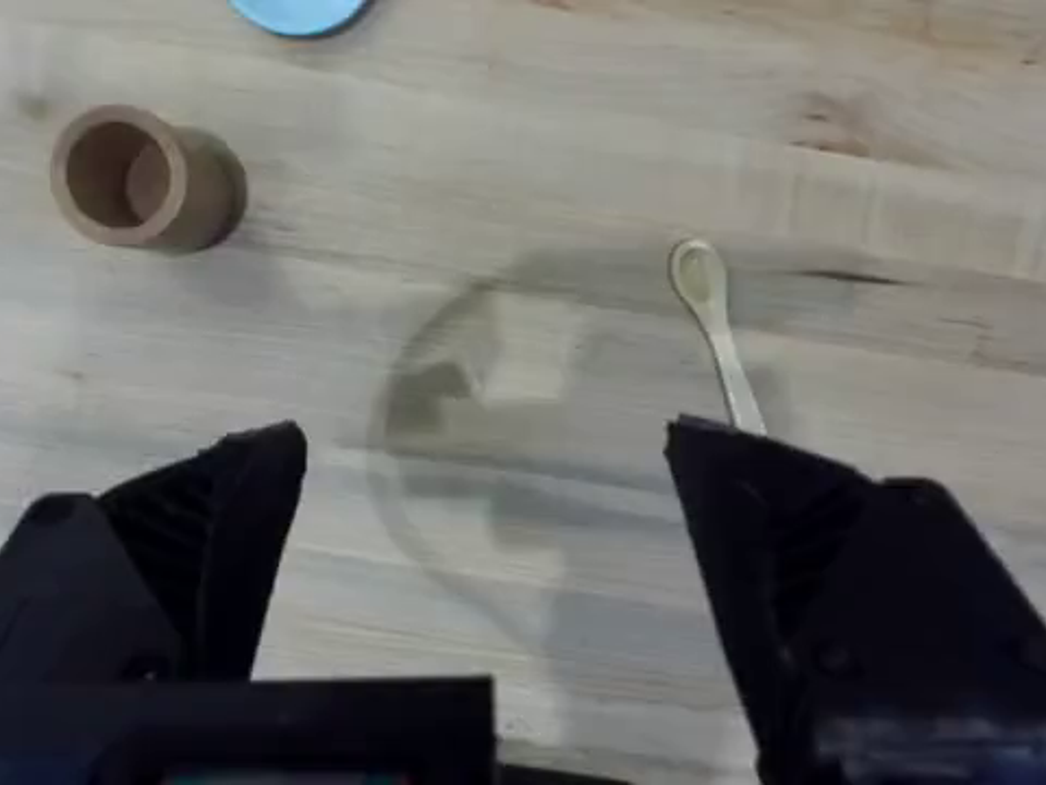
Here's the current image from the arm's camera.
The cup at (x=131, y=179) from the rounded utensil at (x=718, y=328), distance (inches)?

That's roughly 11.7 in.

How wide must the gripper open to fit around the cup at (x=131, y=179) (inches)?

2.1 in

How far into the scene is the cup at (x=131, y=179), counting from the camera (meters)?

Close to 0.392 m.

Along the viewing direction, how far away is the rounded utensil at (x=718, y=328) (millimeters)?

About 394 mm.

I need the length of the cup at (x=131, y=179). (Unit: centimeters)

My estimate is 8.5 cm.

